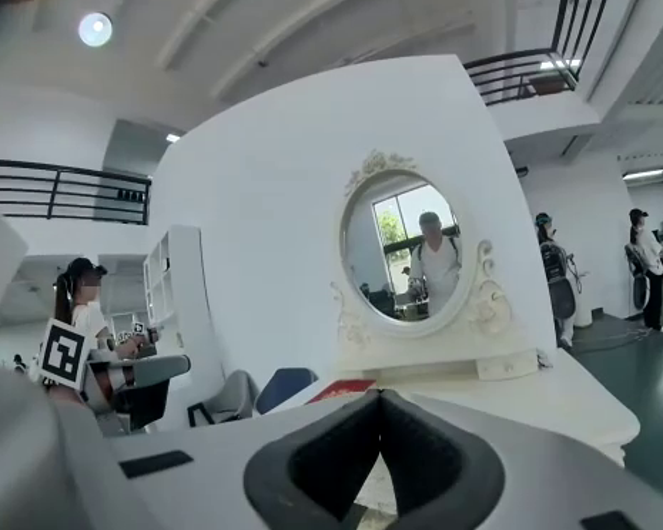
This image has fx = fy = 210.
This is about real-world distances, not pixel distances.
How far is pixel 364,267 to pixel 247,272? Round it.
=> 75 cm
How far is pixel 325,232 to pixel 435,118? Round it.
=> 64 cm
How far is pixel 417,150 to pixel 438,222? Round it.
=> 29 cm
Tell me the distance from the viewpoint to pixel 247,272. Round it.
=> 127 cm
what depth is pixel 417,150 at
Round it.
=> 71 cm
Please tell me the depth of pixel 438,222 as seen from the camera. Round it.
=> 69 cm
